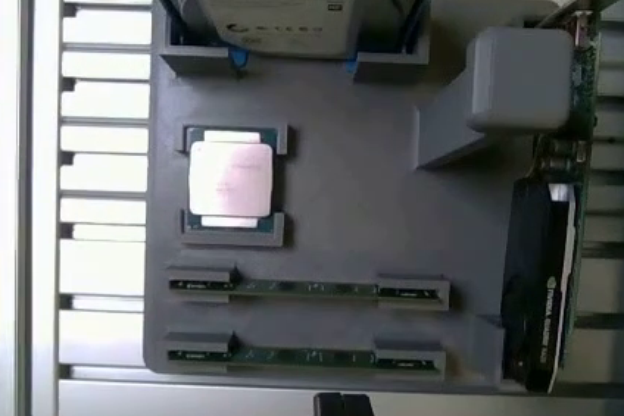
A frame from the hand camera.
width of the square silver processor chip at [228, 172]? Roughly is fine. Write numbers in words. Forty-two millimetres
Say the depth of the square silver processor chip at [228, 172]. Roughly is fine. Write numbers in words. Two hundred ninety-seven millimetres
